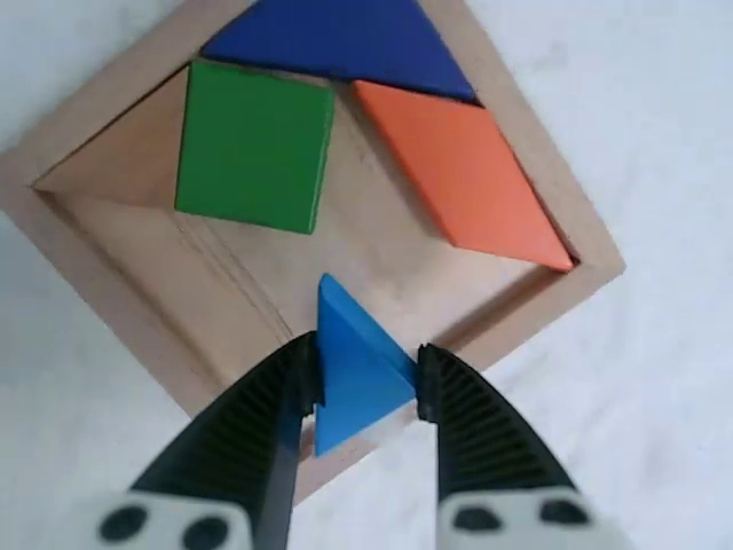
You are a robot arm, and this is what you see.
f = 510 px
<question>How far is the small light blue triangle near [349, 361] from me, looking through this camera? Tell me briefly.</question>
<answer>122 mm, roughly.</answer>
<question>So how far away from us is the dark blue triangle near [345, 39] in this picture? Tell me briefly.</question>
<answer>Approximately 120 mm.</answer>
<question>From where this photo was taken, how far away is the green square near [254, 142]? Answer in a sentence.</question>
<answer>The camera is 121 mm from the green square near [254, 142].</answer>
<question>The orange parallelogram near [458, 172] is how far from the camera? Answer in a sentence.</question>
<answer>Its depth is about 131 mm.</answer>
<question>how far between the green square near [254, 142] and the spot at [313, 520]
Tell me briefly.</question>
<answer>Approximately 120 mm.</answer>
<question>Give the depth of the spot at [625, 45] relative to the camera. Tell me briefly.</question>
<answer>123 mm.</answer>
